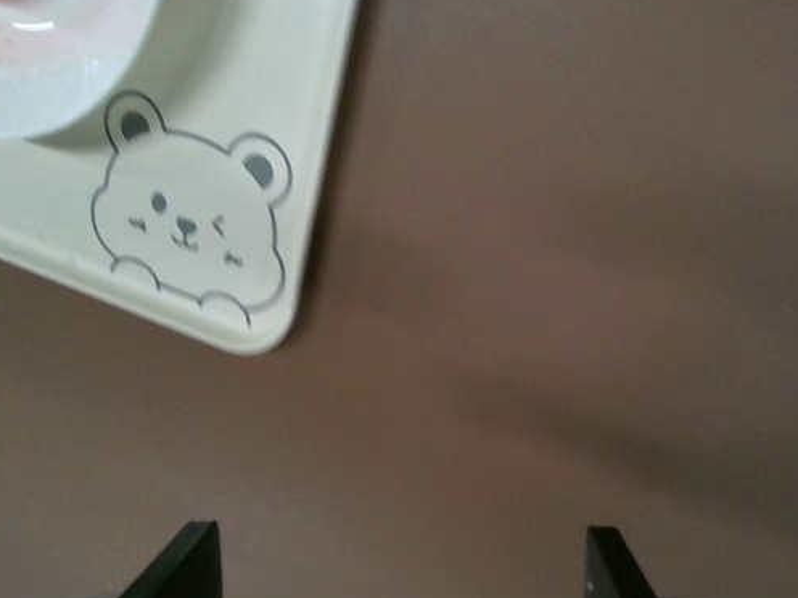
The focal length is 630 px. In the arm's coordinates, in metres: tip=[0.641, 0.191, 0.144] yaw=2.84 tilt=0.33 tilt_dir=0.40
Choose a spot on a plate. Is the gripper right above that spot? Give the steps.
Plate: at (36, 34)
Going straight down, the gripper lands at: (502, 340)
Error right in the image ≈ -0.227 m
Error up in the image ≈ 0.144 m
Image right, in the arm's axes = (cos(yaw), sin(yaw)) = (cos(2.84), sin(2.84)) = (-0.955, 0.297)
Image up, in the arm's axes = (-sin(yaw), cos(yaw)) = (-0.297, -0.955)
Move = error right · image right + error up · image up = -0.227 · (-0.955, 0.297) + 0.144 · (-0.297, -0.955) = (0.174, -0.205) m
New position = tip + move = (0.641, 0.191) + (0.174, -0.205) = (0.815, -0.014) m
Distance to move = √(0.174² + (-0.205)²) = 0.269 m
Lined up (within 0.02 m)? 0.269 ≥ 0.02, so no
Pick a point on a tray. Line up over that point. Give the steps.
Tray: at (168, 206)
Going straight down, the gripper lands at: (502, 340)
Error right in the image ≈ -0.174 m
Error up in the image ≈ 0.060 m
Image right, in the arm's axes = (cos(yaw), sin(yaw)) = (cos(2.84), sin(2.84)) = (-0.955, 0.297)
Image up, in the arm's axes = (-sin(yaw), cos(yaw)) = (-0.297, -0.955)
Move = error right · image right + error up · image up = -0.174 · (-0.955, 0.297) + 0.060 · (-0.297, -0.955) = (0.148, -0.109) m
New position = tip + move = (0.641, 0.191) + (0.148, -0.109) = (0.789, 0.082) m
Distance to move = √(0.148² + (-0.109)²) = 0.184 m
Already lined up (within 0.02 m)? 0.184 ≥ 0.02, so no
